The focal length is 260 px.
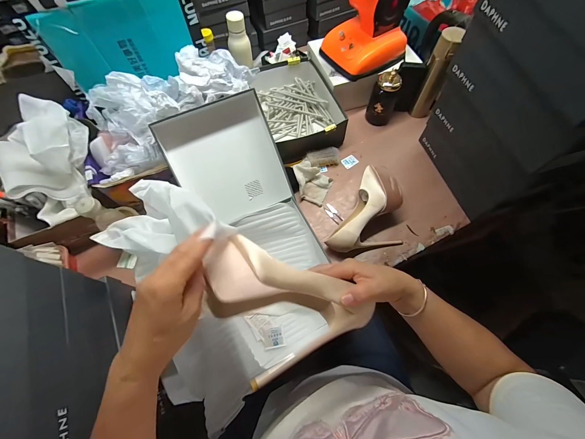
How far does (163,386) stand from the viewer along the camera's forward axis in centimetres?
51.5

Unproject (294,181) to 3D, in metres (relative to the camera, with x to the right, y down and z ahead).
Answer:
(0.006, -0.106, 0.714)

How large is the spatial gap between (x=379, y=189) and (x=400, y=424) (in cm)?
48.1

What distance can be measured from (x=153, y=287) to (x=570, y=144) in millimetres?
575

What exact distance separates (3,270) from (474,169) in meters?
0.862

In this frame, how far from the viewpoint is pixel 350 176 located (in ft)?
2.501

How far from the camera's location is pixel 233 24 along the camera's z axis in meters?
0.716

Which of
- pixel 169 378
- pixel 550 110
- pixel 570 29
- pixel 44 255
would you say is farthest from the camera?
pixel 44 255

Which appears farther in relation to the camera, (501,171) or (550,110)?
(501,171)

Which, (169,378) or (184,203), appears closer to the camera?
(184,203)

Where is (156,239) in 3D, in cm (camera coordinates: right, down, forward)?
(-23.3, 3.5, 44.1)

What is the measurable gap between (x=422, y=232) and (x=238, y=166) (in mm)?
506

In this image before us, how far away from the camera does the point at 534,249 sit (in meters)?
0.726

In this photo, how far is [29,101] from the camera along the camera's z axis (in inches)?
24.09

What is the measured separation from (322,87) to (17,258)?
2.766 ft

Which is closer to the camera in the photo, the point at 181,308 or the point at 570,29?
the point at 181,308

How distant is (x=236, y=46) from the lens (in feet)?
2.478

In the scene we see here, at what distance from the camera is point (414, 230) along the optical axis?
0.678 metres

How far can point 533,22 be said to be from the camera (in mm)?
371

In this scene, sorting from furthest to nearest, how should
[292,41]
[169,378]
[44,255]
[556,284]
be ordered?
[292,41] → [556,284] → [44,255] → [169,378]

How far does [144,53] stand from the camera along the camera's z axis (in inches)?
25.71

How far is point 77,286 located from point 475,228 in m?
1.067

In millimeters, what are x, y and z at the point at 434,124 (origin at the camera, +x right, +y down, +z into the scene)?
(379, -255, 690)
